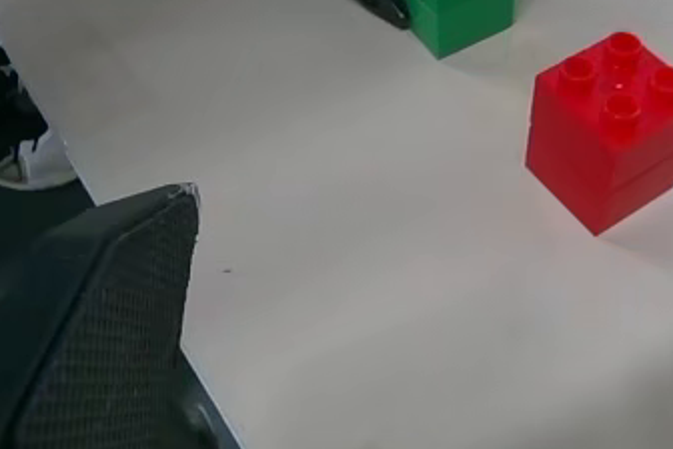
[INFO] the red cube z distance from camera (centimetres): 19
[INFO] width across the red cube (centimetres): 5
